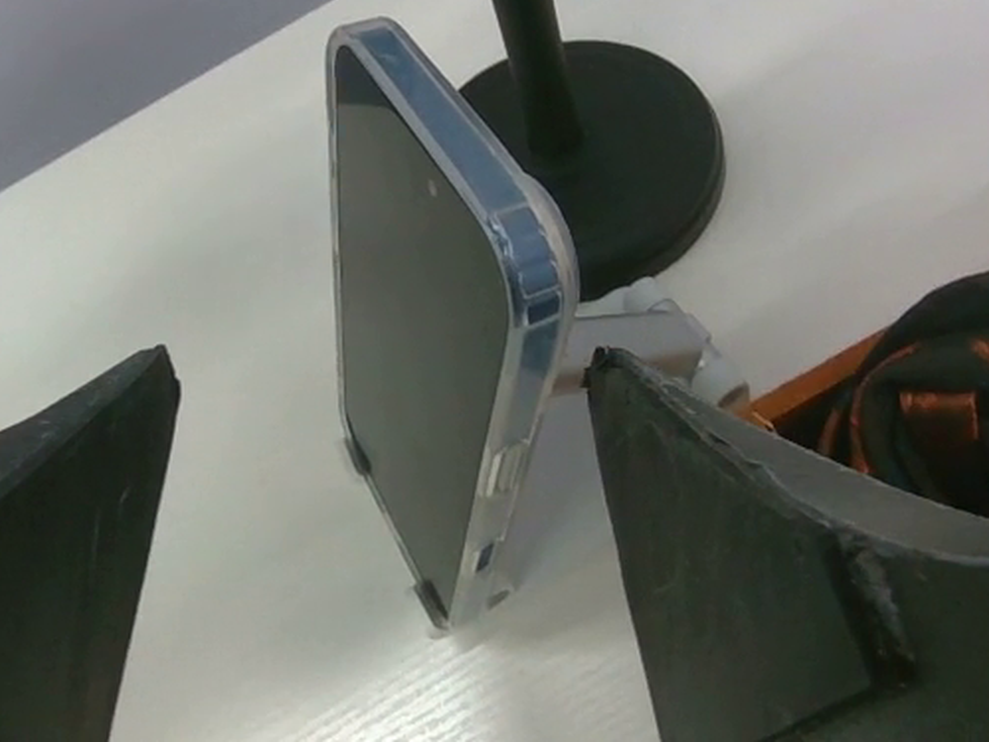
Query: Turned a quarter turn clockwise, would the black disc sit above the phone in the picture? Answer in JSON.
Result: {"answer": "no"}
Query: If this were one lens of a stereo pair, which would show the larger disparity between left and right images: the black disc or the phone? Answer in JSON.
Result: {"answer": "the phone"}
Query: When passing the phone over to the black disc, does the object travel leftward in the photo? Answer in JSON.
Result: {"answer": "no"}
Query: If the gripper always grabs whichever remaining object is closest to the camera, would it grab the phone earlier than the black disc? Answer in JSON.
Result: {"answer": "yes"}
